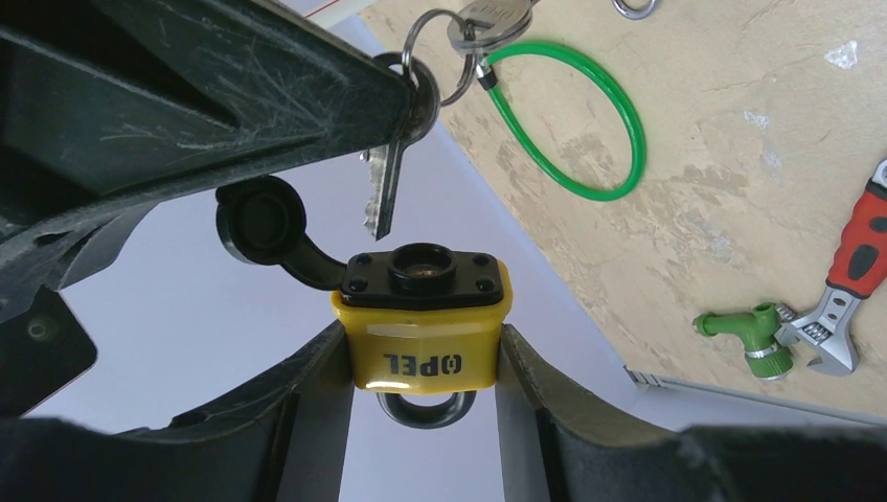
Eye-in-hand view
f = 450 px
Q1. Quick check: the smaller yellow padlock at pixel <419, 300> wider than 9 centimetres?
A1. nope

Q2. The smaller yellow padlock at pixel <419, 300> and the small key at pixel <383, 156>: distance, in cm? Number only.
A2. 4.0

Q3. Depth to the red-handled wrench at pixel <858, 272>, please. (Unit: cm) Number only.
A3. 34.0

